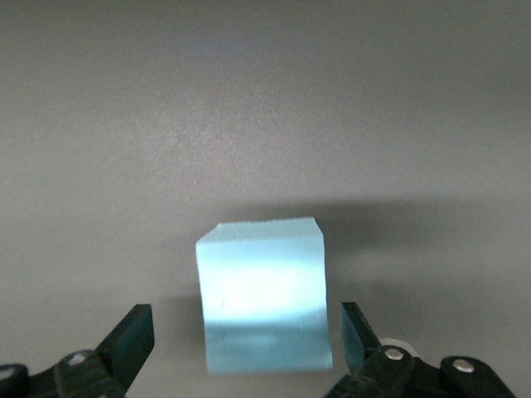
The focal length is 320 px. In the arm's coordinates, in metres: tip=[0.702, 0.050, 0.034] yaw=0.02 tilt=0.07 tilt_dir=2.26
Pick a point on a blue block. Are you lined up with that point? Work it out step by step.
Blue block: at (264, 296)
Spot straight below the gripper: (247, 324)
Error right in the picture ≈ 0.010 m
Error up in the picture ≈ 0.024 m
Picture right, in the arm's axes = (cos(yaw), sin(yaw)) = (cos(0.02), sin(0.02)) = (1.000, 0.020)
Picture up, in the arm's axes = (-sin(yaw), cos(yaw)) = (-0.020, 1.000)
Move = error right * picture right + error up * picture up = 0.010 * (1.000, 0.020) + 0.024 * (-0.020, 1.000) = (0.010, 0.024) m
Goal = tip + move = (0.702, 0.050) + (0.010, 0.024) = (0.712, 0.074) m
Length of the move = sqrt(0.010^2 + 0.024^2) = 0.026 m
Lined up (within 0.02 m)? 0.026 >= 0.02, so no
